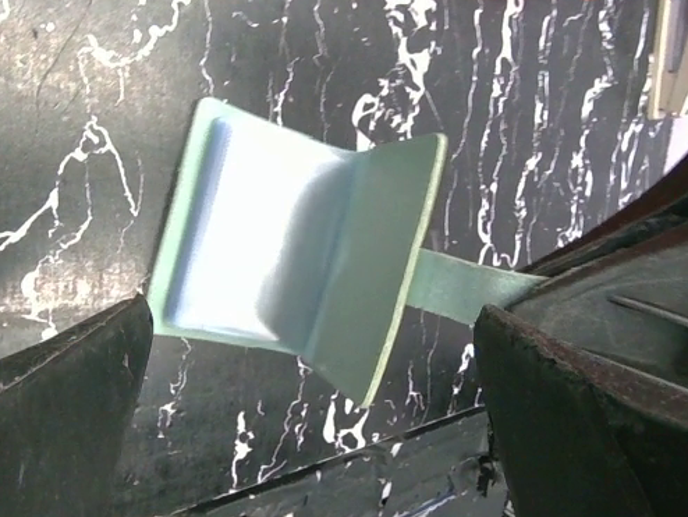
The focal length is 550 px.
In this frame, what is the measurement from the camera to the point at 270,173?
0.26 m

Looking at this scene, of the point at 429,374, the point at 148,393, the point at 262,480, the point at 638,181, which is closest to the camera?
the point at 148,393

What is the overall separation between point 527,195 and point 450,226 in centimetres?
10.5

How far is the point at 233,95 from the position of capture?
240 millimetres

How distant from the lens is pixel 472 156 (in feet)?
1.25

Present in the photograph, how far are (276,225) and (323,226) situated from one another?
25mm

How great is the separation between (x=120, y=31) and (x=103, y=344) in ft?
0.46

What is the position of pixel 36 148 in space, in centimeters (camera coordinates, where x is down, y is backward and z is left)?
(-3.9, -18.8, 11.0)

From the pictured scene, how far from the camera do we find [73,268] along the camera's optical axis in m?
0.20

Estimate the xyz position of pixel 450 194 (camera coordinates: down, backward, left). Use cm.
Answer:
(-4.3, -36.9, -7.1)

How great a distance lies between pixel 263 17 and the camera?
243mm

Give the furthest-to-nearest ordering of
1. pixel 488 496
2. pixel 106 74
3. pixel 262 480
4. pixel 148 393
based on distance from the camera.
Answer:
pixel 488 496 > pixel 262 480 > pixel 148 393 > pixel 106 74

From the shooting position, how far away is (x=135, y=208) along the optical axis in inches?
8.57

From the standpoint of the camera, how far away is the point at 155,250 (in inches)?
8.94

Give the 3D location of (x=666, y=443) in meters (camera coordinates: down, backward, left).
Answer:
(0.023, -0.069, -0.040)

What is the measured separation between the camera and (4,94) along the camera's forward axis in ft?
0.58

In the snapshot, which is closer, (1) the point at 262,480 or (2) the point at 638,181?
(1) the point at 262,480

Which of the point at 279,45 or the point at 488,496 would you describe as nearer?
the point at 279,45

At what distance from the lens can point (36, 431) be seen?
0.09m

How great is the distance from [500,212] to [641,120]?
0.28 m

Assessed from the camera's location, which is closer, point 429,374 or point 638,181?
point 429,374

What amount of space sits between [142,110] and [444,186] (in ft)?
0.69

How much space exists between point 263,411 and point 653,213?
0.661 ft
